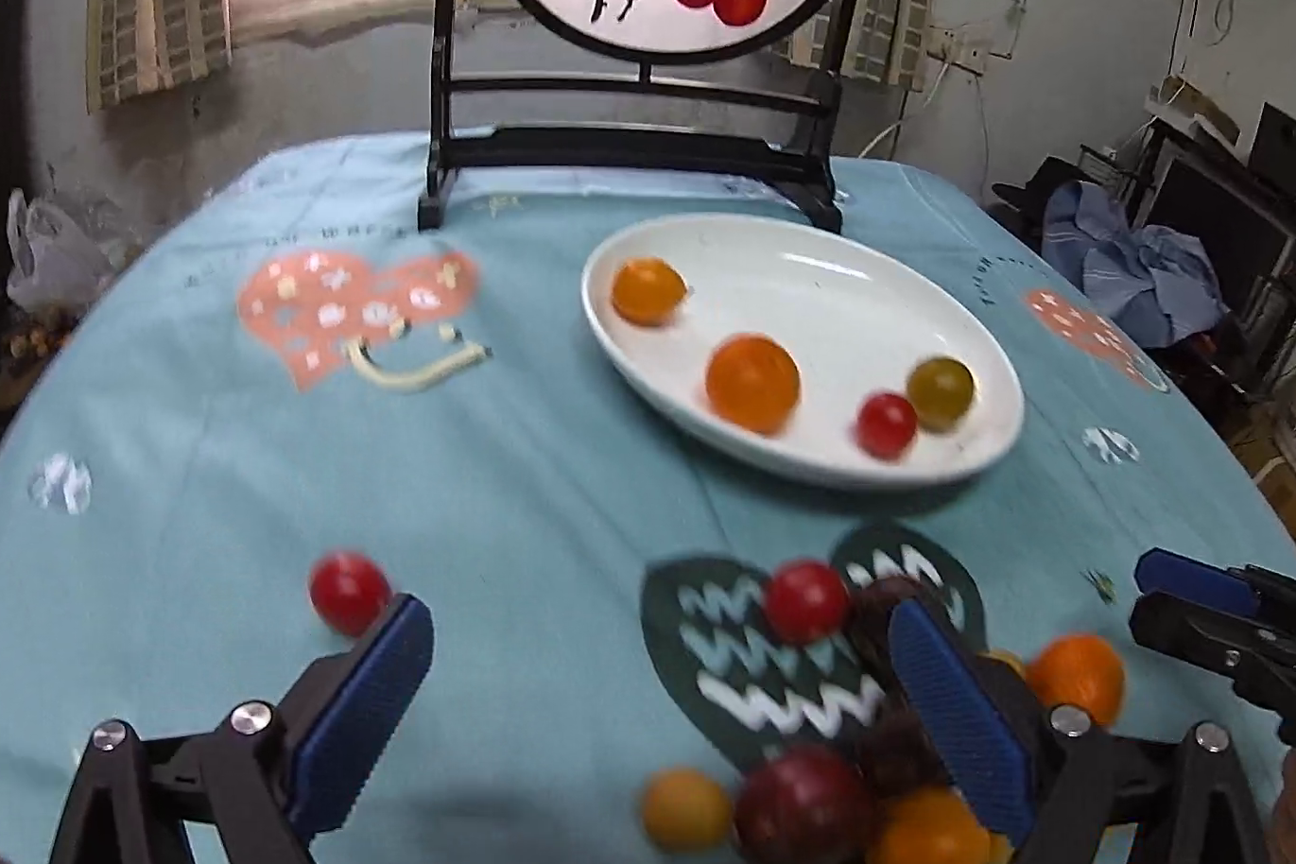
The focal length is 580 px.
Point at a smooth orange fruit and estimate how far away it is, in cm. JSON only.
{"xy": [751, 373], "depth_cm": 24.7}
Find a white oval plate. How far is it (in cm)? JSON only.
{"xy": [855, 318], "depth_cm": 37.1}
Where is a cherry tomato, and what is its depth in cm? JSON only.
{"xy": [352, 591], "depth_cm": 16.5}
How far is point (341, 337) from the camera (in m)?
0.280
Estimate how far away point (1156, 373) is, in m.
0.409
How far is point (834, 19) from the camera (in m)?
0.411
